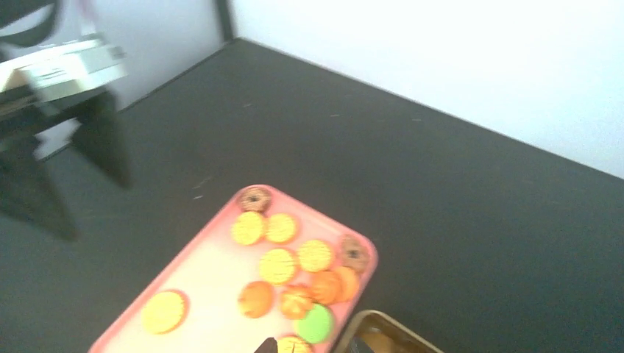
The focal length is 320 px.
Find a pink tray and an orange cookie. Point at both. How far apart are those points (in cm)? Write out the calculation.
Pink tray: at (211, 270), depth ≈ 41.1 cm
Orange cookie: at (256, 294), depth ≈ 38.5 cm
Difference across the image ≈ 6.6 cm
Depth difference = 41.1 - 38.5 = 2.6 cm
Total distance = sqrt(difference across the image^2 + depth difference^2) = sqrt(6.6^2 + 2.6^2) = 7.1 cm
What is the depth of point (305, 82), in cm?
67.8
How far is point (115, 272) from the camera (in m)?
0.41
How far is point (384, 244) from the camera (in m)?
0.43
